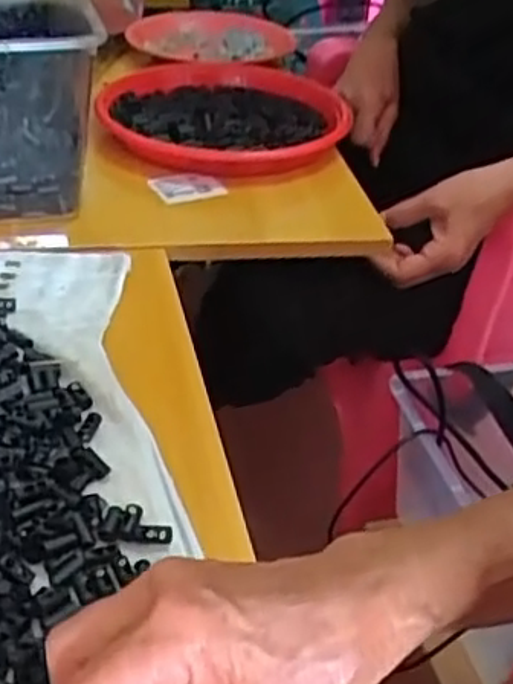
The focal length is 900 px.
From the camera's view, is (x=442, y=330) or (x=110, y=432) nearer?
(x=110, y=432)

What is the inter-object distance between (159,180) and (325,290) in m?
0.173

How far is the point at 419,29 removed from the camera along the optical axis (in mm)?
940

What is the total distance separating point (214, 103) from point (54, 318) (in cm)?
39.2

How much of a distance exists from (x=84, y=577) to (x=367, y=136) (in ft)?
2.212

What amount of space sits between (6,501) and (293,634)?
0.645 ft

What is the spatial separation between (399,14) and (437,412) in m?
0.482

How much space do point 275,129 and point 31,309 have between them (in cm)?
37.3

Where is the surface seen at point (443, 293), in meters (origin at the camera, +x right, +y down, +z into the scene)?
(0.167, -0.042, 0.820)

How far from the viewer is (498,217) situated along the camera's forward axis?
764mm

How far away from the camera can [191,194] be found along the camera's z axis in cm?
77.3

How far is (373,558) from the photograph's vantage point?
0.337m

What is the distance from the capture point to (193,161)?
78.5cm

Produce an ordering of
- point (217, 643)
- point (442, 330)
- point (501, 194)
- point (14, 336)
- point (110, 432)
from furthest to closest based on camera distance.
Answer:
1. point (442, 330)
2. point (501, 194)
3. point (14, 336)
4. point (110, 432)
5. point (217, 643)

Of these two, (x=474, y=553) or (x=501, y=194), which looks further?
(x=501, y=194)

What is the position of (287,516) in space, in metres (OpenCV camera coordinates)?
(0.037, 0.209, 1.063)

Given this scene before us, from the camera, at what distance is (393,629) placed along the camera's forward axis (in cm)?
31.3

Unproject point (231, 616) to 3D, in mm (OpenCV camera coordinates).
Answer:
(-8, 92, 295)

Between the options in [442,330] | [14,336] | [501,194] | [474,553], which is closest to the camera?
[474,553]

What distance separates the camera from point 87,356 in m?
0.547

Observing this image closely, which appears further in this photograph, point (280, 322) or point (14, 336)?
point (280, 322)

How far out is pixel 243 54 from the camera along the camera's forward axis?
1.050 m

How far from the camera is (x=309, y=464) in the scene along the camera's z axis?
40.88 inches
